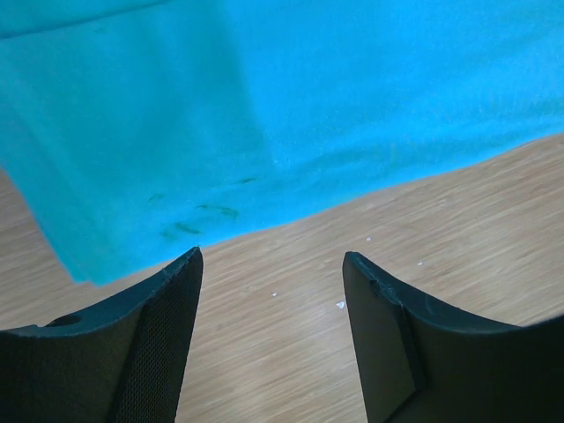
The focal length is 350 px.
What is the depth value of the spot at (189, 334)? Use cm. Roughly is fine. I'd say 13 cm.
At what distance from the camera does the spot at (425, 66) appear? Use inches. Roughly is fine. Its depth is about 8 in.
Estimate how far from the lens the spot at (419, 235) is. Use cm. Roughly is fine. That's 27 cm.
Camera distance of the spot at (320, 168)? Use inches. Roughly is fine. Roughly 9 in from the viewpoint.
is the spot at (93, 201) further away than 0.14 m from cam Yes.
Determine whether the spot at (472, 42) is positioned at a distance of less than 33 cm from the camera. Yes.
